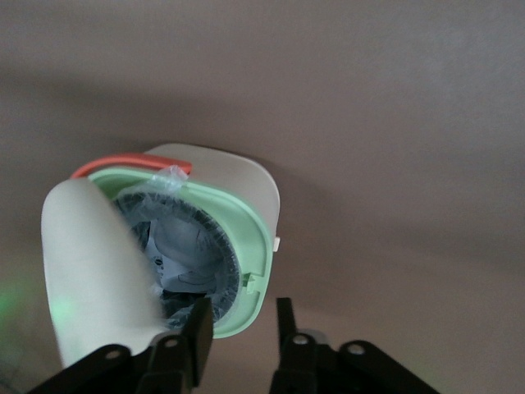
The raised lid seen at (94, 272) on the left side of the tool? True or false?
true
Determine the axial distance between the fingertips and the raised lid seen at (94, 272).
Roughly 0.055 m.
